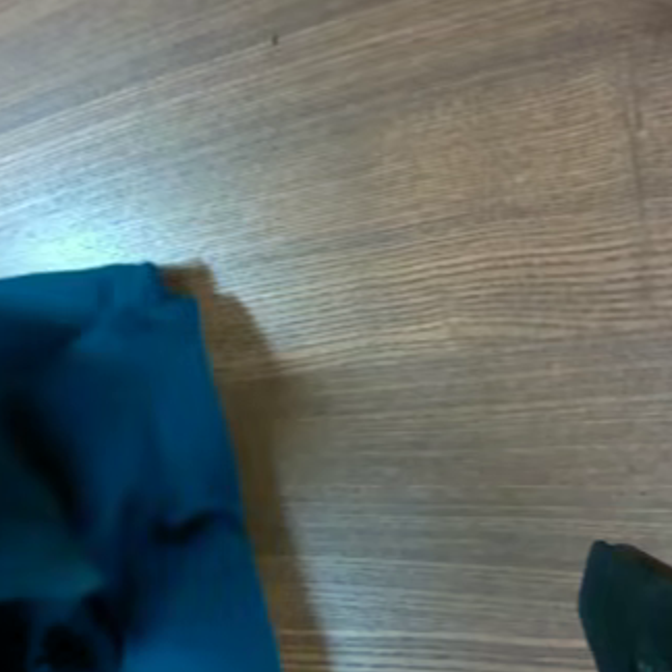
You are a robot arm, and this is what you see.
Query: Is the cloth at (23, 444) rightward of where the gripper currently is?
[1] Yes [2] No
Result: 2
Query: How far ahead of your fingertips is the cloth at (23, 444), counting only the way the gripper faces?
[1] 14.8 in [2] 7.3 in
Result: 2
